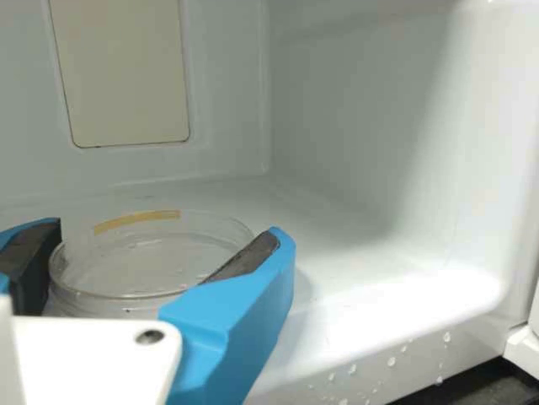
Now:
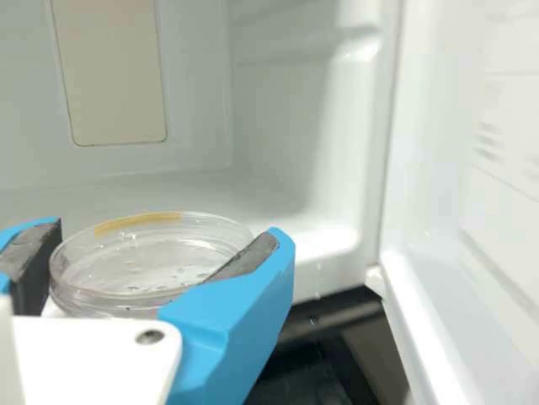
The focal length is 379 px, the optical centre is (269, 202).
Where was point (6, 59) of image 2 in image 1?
out of view
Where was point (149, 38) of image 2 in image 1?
out of view
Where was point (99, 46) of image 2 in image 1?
out of view
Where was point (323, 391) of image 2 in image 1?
out of view
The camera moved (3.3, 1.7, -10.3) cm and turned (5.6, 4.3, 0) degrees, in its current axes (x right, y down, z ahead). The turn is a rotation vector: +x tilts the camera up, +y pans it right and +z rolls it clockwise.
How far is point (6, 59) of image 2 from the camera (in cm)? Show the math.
Same point in image 1: out of view, so can't triangulate
Depth ≈ 36.6 cm
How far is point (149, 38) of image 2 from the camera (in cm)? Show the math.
Same point in image 1: out of view, so can't triangulate
Depth ≈ 40.6 cm
